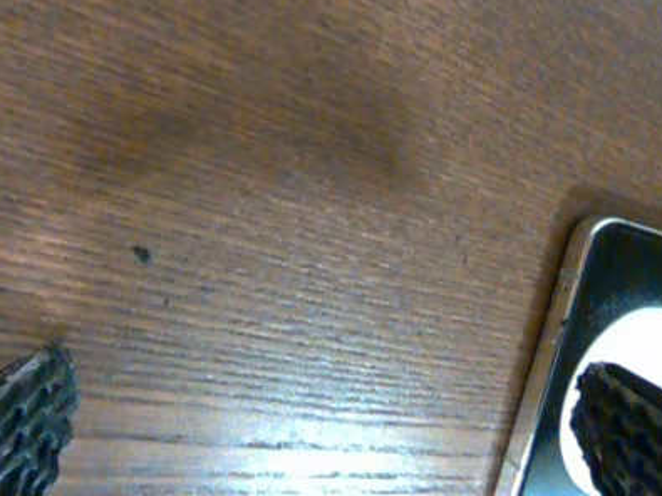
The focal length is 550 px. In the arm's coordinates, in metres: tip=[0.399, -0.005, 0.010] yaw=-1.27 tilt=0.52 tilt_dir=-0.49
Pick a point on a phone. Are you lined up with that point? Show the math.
Phone: at (649, 297)
Where the gripper would land: (290, 343)
Gap right in the picture ≈ 0.100 m
Gap up in the picture ≈ 0.002 m
Picture right, in the arm's axes = (cos(yaw), sin(yaw)) = (cos(-1.27), sin(-1.27)) = (0.296, -0.955)
Picture up, in the arm's axes = (-sin(yaw), cos(yaw)) = (0.955, 0.296)
Move = gap right × picture right + gap up × picture up = 0.100 × (0.296, -0.955) + 0.002 × (0.955, 0.296) = (0.032, -0.095) m
New position = tip + move = (0.399, -0.005) + (0.032, -0.095) = (0.431, -0.100) m
Length of the move = √(0.032² + (-0.095)²) = 0.100 m
Lined up (within 0.02 m)? 0.100 ≥ 0.02, so no
